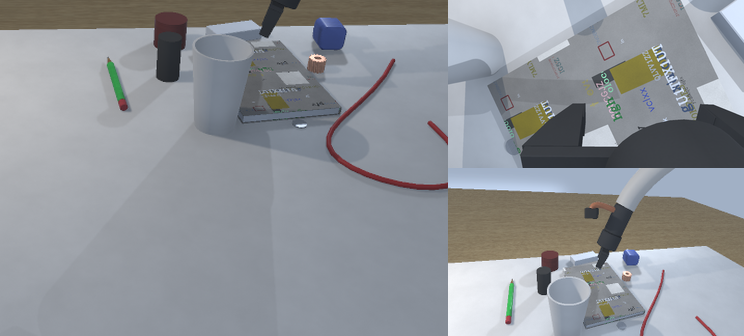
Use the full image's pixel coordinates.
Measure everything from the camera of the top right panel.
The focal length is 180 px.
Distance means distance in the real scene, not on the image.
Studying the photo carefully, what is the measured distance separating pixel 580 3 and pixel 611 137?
14.1cm

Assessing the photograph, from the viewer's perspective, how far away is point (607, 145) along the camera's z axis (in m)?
0.179

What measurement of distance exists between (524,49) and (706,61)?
18.5cm

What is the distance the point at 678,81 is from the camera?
0.521ft

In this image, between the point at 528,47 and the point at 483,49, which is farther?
the point at 528,47

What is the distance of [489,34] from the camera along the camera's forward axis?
0.200m

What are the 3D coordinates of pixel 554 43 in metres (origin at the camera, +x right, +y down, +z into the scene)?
(-0.046, -0.044, 0.194)

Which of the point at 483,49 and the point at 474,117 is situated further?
the point at 474,117

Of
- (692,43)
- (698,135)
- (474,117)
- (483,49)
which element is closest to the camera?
(698,135)

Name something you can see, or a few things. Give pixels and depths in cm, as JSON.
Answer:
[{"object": "book", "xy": [615, 76], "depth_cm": 17.1}, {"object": "coin", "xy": [511, 147], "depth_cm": 21.7}]

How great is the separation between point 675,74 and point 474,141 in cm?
25.5

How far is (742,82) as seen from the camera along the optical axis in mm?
159

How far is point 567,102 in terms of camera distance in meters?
0.184

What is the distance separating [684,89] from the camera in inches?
6.24

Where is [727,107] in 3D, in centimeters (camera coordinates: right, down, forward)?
(11.4, 2.0, 15.2)

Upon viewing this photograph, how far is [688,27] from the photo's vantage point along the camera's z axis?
15.3cm

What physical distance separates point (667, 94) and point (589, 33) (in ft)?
0.307

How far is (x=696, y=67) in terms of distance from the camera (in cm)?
15.4
